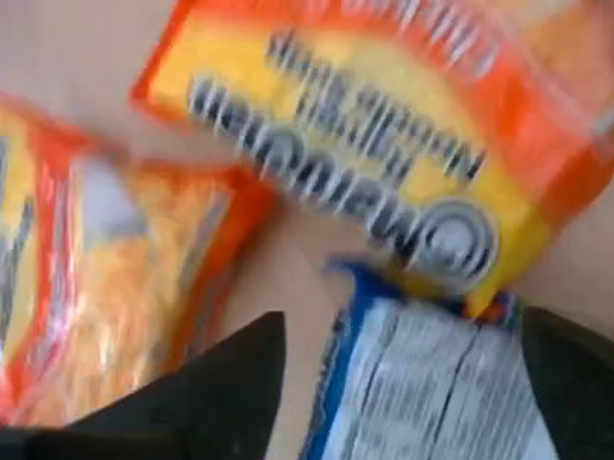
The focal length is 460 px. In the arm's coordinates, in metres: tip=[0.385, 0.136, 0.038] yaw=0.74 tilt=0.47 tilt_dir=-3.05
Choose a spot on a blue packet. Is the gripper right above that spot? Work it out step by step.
Blue packet: pixel (427, 404)
Going straight down, the gripper lands at: (419, 322)
Gap right in the image ~ 0.003 m
Gap up in the image ~ -0.022 m
Image right, in the arm's axes = (cos(yaw), sin(yaw)) = (cos(0.74), sin(0.74)) = (0.738, 0.674)
Image up, in the arm's axes = (-sin(yaw), cos(yaw)) = (-0.674, 0.738)
Move = gap right * image right + gap up * image up = 0.003 * (0.738, 0.674) + (-0.022) * (-0.674, 0.738) = (0.017, -0.014) m
Target = tip + move = (0.385, 0.136) + (0.017, -0.014) = (0.402, 0.122) m
Distance to move = sqrt(0.017**2 + (-0.014)**2) = 0.022 m
Lined up (within 0.02 m)? 0.022 >= 0.02, so no
